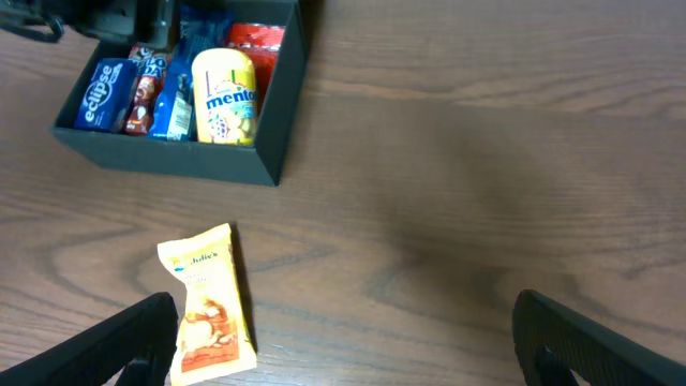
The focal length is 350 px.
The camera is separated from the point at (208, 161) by 0.320 metres.
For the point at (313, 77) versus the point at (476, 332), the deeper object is the point at (313, 77).
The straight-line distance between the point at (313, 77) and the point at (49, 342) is 0.372 metres.
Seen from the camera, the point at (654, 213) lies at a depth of 0.325 metres.
